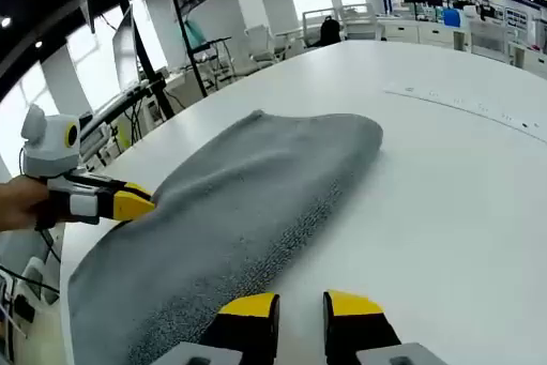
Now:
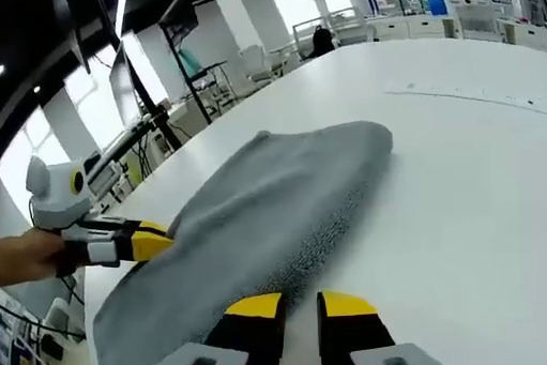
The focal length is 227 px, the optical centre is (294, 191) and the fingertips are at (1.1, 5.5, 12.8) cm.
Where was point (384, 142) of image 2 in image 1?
[375, 138]
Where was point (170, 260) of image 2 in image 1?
[151, 224]
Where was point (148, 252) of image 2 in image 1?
[128, 212]
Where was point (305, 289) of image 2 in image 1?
[285, 266]
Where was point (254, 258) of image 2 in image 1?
[238, 231]
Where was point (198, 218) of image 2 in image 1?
[184, 186]
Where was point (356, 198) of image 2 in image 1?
[342, 186]
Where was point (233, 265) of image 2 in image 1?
[217, 236]
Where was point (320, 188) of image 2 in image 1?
[308, 173]
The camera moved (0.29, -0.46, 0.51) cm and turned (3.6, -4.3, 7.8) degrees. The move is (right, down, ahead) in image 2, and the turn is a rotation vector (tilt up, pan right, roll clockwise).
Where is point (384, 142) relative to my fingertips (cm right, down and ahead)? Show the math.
Match in image 1: (375, 138)
Lens distortion: small
With the camera's turn undone = (375, 138) rotated by (-3.6, 4.3, -7.8) degrees = (386, 140)
Shift in x = 386 − 384 = 2 px, too small to triangulate
Depth by eye ≈ 18.5 cm
Right of the camera ≈ 7.9 cm
Down from the camera ≈ -4.3 cm
Offset = (right, down, depth) − fingertips = (7.9, -4.3, 18.5) − (1.1, 5.5, 12.8) = (6.8, -9.8, 5.7) cm
Is that point where the fingertips would close? no
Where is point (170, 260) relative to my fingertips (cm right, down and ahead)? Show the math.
Match in image 1: (151, 224)
Lens distortion: too large to triangulate
Depth by eye ≈ 17.7 cm
Right of the camera ≈ -11.3 cm
Down from the camera ≈ 6.3 cm
Offset = (right, down, depth) − fingertips = (-11.3, 6.3, 17.7) − (1.1, 5.5, 12.8) = (-12.4, 0.8, 4.9) cm
Is that point where the fingertips would close? no
